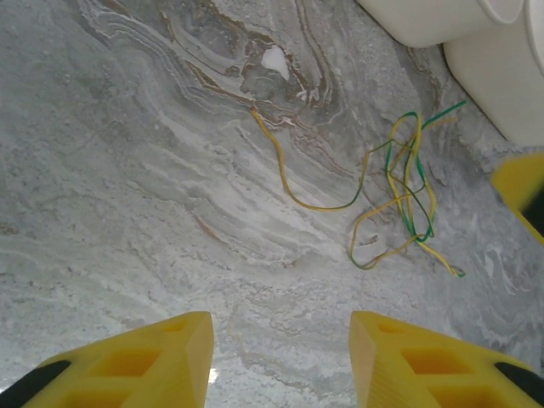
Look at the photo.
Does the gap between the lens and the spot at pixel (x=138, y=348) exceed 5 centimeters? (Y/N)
Y
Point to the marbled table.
(x=128, y=213)
